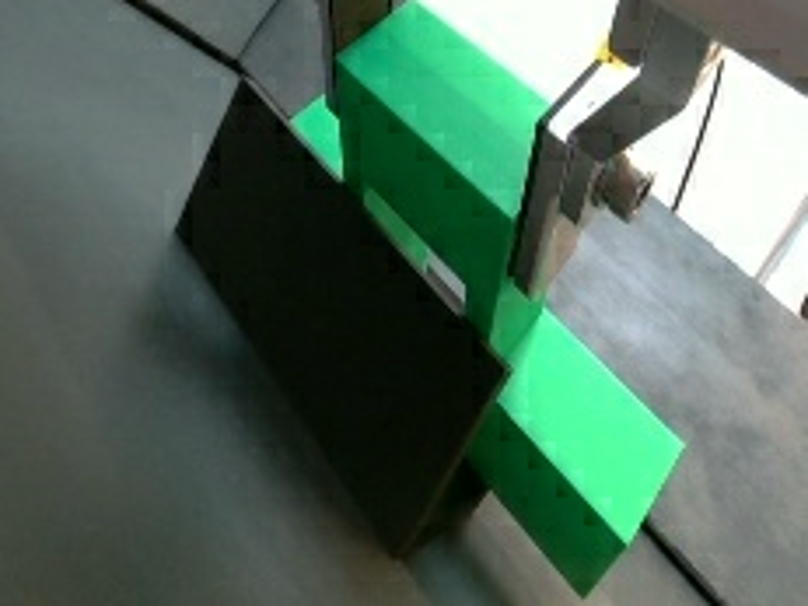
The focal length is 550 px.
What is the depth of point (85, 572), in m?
0.087
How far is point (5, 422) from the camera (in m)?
0.096
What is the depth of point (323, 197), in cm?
16.7
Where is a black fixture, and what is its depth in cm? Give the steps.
Position in the image: (337, 334)
Endpoints: (264, 359), (408, 265)
Size in pixels = √((408 − 264)² + (359 − 265)²) = 172 px
True size ≈ 5.3 cm
Depth = focal length × true size ÷ size in pixels = 550 × 5.3 ÷ 172 = 16.9 cm
